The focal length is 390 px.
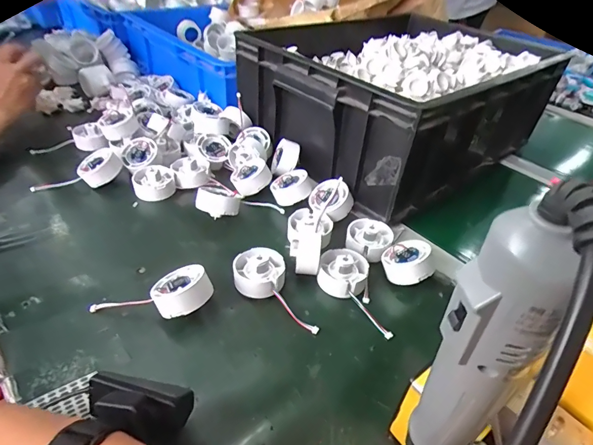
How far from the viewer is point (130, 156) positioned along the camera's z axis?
56.3 cm

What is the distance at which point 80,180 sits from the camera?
1.737ft

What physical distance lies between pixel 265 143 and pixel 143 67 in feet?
1.563

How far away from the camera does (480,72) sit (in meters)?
0.628

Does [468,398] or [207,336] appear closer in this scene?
[468,398]

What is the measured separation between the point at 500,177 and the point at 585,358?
56.7cm

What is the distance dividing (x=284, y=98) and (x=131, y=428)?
457 mm

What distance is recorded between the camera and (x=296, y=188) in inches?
20.32

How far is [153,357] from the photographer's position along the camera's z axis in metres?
0.340

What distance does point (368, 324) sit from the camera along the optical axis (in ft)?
1.245

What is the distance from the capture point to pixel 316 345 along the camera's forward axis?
1.196 ft

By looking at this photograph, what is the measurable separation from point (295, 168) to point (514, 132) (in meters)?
0.420

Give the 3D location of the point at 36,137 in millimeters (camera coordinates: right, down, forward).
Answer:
(-412, -135, 613)

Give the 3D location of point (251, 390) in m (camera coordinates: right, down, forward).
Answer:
(-0.038, 0.141, 0.325)

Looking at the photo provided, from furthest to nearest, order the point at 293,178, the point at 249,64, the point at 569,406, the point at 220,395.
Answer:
the point at 249,64, the point at 293,178, the point at 220,395, the point at 569,406

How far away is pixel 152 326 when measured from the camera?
362mm

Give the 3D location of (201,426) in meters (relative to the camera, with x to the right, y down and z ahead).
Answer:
(-0.072, 0.155, 0.293)

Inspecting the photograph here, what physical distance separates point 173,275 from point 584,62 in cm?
197.6

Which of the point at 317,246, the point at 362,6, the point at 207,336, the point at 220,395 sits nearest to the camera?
the point at 220,395

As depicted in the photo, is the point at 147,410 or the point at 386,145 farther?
the point at 386,145

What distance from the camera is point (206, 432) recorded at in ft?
0.953

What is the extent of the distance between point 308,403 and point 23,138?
1.891 ft

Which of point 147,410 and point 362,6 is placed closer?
point 147,410
